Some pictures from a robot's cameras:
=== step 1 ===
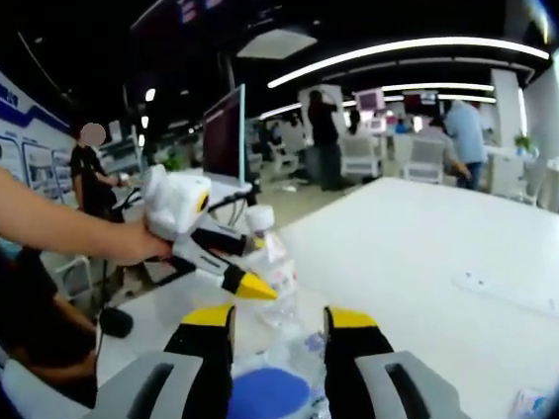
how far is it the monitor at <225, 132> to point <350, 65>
5.36 m
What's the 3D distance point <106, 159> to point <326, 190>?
4.21 m
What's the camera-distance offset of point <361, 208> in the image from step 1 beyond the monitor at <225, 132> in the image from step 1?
0.11 m
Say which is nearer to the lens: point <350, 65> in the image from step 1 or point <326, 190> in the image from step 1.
point <326, 190> in the image from step 1
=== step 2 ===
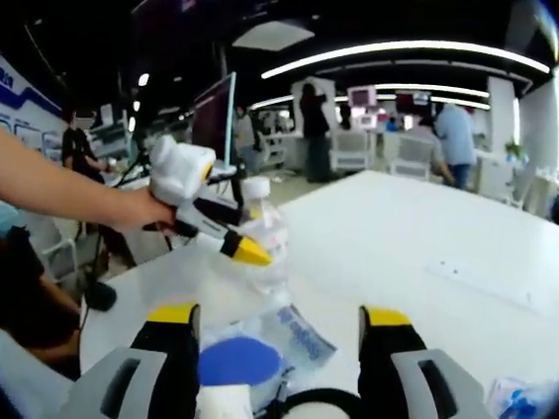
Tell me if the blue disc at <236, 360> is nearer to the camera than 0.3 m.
yes
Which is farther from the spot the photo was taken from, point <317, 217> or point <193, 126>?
point <193, 126>
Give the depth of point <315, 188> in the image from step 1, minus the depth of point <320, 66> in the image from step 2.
-0.88 m
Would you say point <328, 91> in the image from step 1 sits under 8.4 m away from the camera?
yes
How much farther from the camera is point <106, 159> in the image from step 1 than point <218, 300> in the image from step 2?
2.68 m
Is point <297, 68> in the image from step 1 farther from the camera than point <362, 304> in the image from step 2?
yes
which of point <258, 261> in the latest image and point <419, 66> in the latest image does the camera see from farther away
point <419, 66> in the latest image
